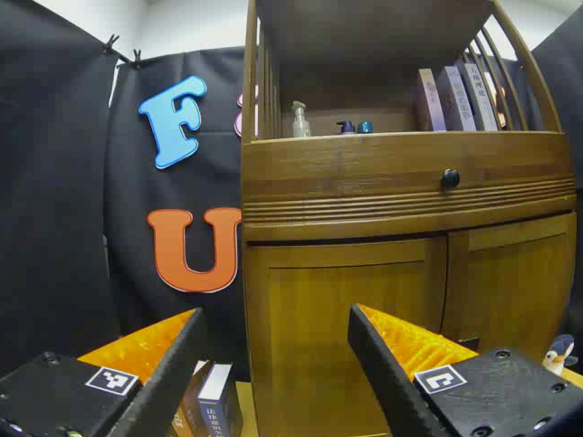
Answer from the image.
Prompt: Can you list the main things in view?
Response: Wooden cabinet, books, bottles, letter cutouts, black cloth, penguin figure, gripper fingers

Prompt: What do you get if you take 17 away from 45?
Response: 28

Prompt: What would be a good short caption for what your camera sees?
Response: Gripper facing a wooden cabinet against black cloth

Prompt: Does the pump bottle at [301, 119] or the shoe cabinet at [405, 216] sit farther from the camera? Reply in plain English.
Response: Measured from the camera, the farther of the pump bottle at [301, 119] and the shoe cabinet at [405, 216] is the pump bottle.

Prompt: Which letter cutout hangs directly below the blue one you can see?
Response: The orange letter U hangs below the blue letter.

